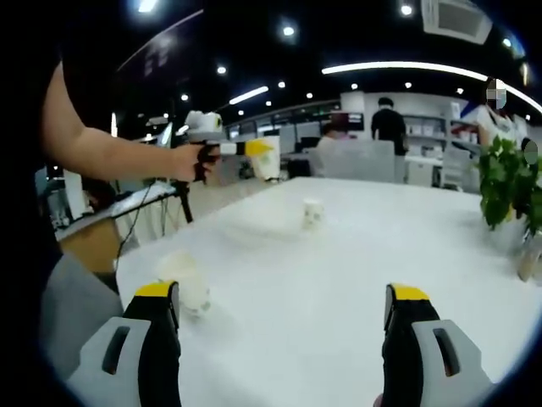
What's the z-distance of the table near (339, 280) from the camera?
30.1cm
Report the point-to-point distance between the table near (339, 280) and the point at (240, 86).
492.8cm
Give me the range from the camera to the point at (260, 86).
397.5cm
